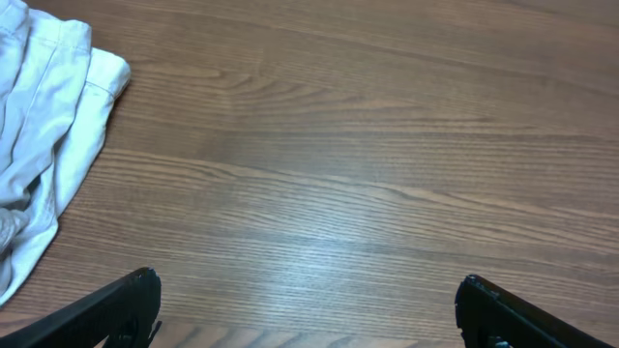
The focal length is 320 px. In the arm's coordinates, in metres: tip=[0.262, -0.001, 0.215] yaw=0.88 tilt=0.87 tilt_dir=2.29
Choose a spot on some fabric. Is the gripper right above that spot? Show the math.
Fabric: at (63, 77)
Spot straight below the gripper: (265, 299)
Error right in the image: about -0.204 m
Error up in the image: about 0.190 m
Image right, in the arm's axes = (cos(yaw), sin(yaw)) = (cos(0.88), sin(0.88)) = (0.637, 0.771)
Image up, in the arm's axes = (-sin(yaw), cos(yaw)) = (-0.771, 0.637)
Move = error right * image right + error up * image up = -0.204 * (0.637, 0.771) + 0.190 * (-0.771, 0.637) = (-0.276, -0.036) m
Target = tip + move = (0.262, -0.001) + (-0.276, -0.036) = (-0.014, -0.037) m
Distance to move = sqrt((-0.276)^2 + (-0.036)^2) = 0.278 m
Lined up (within 0.02 m)? 0.278 >= 0.02, so no
